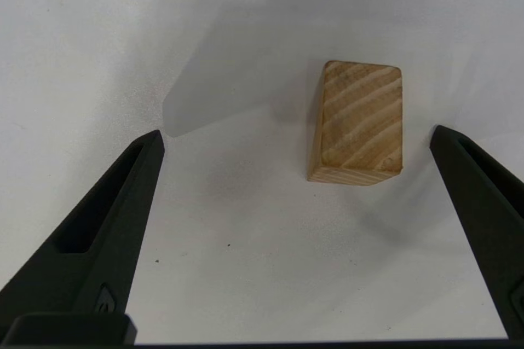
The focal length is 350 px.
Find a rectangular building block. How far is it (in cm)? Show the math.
Position in the image: (356, 150)
Edges: (317, 120), (402, 128)
Span in the image = √((402 − 317)² + (128 − 120)²) = 85 px
Physical span ≈ 2.6 cm
Distance = focal length × physical span / span in the image = 350 × 2.6 / 85 = 10.7 cm
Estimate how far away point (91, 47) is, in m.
0.116
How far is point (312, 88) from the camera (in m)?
0.120
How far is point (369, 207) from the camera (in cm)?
14.7
